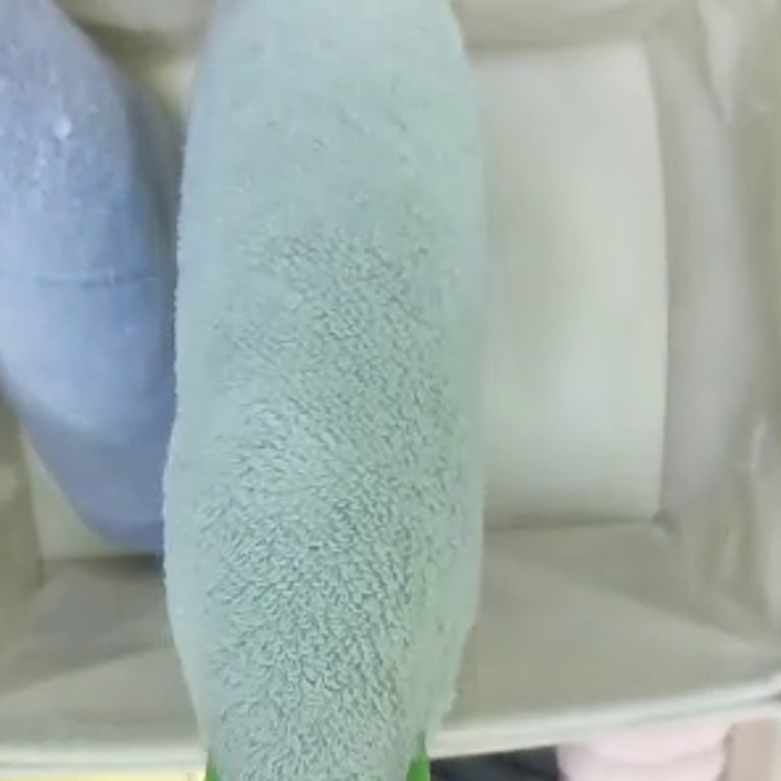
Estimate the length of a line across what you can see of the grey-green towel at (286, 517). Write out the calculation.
True span ≈ 4.8 cm
Edges: (164, 517), (481, 517)
Apparent span = 481 − 164 = 317 px
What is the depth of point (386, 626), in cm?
11.9
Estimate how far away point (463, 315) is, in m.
0.159
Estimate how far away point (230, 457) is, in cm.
13.3
